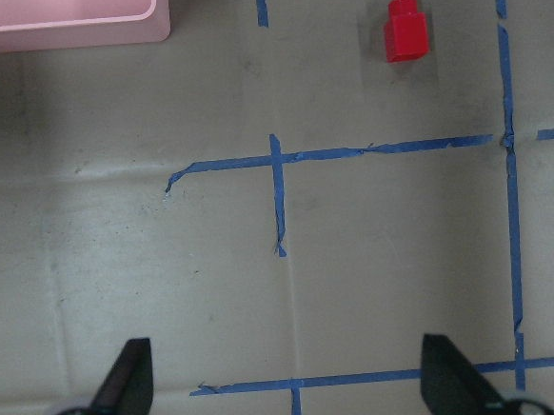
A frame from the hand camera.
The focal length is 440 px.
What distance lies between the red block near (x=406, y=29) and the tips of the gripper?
353 mm
